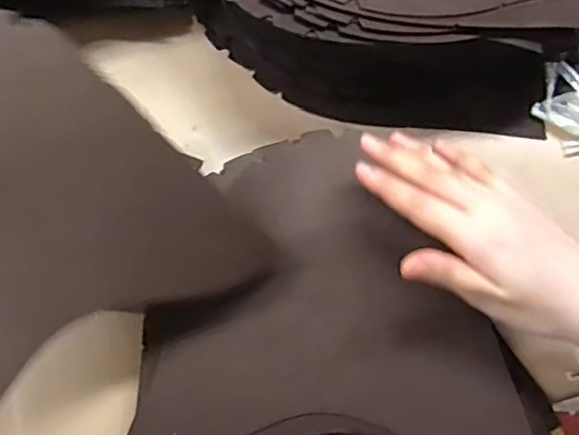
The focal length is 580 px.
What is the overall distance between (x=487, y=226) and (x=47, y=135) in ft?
0.879

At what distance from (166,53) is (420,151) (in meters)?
0.231

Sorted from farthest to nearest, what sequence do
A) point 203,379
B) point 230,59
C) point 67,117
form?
point 230,59 > point 203,379 > point 67,117

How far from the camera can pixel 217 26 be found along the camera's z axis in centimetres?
46.9

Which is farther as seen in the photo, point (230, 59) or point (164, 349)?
point (230, 59)

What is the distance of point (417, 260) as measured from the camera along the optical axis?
0.342 m

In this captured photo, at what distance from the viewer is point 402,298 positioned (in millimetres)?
395

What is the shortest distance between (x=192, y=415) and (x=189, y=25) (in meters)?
0.315

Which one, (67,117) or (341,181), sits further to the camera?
(341,181)

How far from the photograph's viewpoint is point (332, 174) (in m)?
0.408

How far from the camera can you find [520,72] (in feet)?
1.575

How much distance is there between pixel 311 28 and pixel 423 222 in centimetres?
14.0

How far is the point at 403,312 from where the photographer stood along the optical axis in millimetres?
394

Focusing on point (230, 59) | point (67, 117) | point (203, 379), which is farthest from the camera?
point (230, 59)

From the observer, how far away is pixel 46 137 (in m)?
0.338

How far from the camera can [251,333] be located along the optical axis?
389 millimetres

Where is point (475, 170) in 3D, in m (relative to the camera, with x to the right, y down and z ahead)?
(0.118, -0.031, 0.391)

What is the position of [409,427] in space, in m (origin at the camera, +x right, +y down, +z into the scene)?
(0.074, 0.132, 0.385)

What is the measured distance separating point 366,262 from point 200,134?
0.554 ft

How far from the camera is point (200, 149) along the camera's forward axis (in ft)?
1.495

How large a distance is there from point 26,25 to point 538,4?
335 millimetres

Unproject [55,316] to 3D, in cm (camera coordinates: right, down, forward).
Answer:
(-14.1, 6.0, 33.8)
